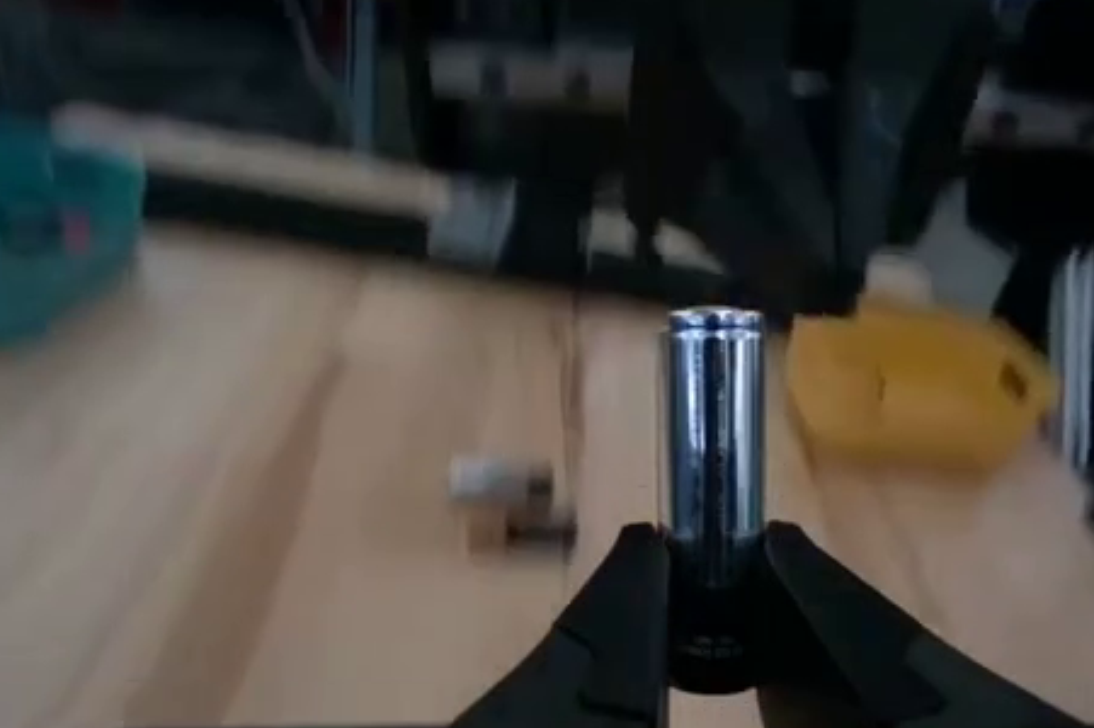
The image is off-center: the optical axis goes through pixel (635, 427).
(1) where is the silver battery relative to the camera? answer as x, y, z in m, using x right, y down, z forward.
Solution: (0.010, -0.009, 0.096)
